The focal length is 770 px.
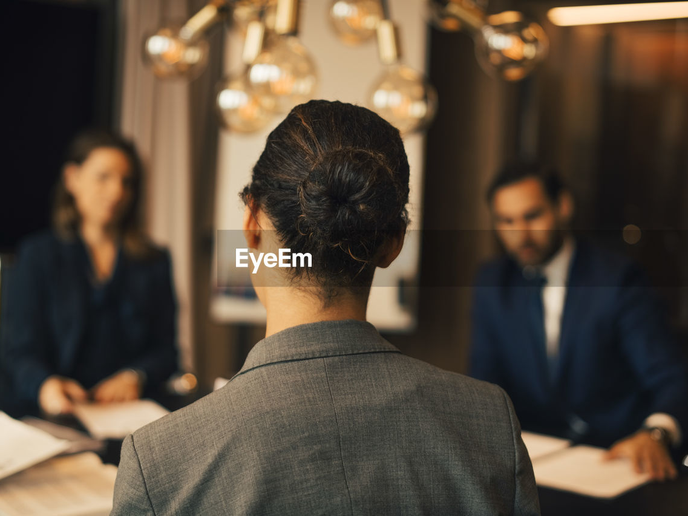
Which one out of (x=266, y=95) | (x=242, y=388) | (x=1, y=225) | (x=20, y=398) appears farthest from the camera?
(x=1, y=225)

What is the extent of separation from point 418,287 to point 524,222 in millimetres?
1357

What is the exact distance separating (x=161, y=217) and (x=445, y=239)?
1.46 metres

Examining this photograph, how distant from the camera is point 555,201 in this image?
2.59m

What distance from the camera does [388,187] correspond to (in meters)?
0.94

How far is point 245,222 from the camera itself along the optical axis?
1.02 metres

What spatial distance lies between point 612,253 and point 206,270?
2326 mm

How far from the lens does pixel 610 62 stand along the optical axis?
12.6 feet

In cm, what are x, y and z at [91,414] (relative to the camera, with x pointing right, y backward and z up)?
(-67, -203, -41)

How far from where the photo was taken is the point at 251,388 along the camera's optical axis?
93cm

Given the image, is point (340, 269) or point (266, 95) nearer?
point (340, 269)

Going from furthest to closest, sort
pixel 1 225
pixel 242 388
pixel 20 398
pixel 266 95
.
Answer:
1. pixel 1 225
2. pixel 20 398
3. pixel 266 95
4. pixel 242 388

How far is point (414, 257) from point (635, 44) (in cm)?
149

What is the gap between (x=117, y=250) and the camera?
8.69 ft

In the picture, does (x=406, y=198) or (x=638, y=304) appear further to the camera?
(x=638, y=304)

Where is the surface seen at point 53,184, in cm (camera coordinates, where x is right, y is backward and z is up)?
(-135, -358, 34)

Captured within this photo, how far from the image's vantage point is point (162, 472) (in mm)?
908

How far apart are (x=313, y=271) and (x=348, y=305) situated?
70 mm

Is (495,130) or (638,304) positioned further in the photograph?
(495,130)

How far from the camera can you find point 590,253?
100 inches

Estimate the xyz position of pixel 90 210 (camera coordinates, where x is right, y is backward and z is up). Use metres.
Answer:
(-0.85, -2.57, 0.16)

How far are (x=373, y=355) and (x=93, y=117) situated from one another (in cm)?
321

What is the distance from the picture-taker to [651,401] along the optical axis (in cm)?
237
